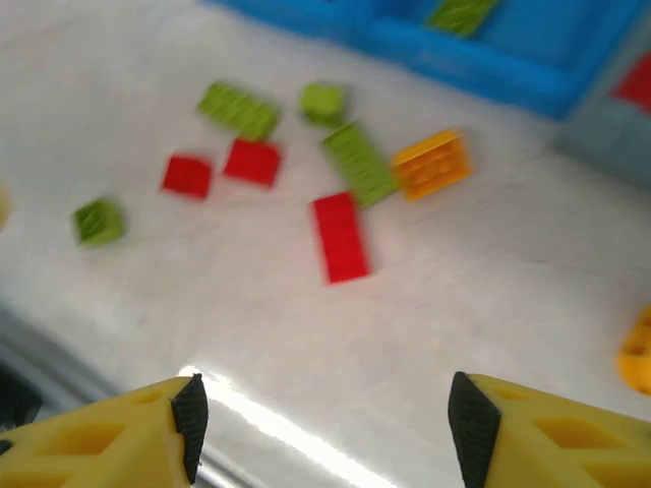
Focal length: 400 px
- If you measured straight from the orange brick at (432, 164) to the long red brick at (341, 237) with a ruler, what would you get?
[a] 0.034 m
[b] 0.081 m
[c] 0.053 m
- b
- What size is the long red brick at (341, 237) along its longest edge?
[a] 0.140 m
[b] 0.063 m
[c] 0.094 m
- b
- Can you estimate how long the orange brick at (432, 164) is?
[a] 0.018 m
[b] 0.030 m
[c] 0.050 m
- c
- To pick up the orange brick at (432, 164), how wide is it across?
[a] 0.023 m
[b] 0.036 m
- b
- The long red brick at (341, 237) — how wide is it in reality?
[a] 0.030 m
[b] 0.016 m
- a
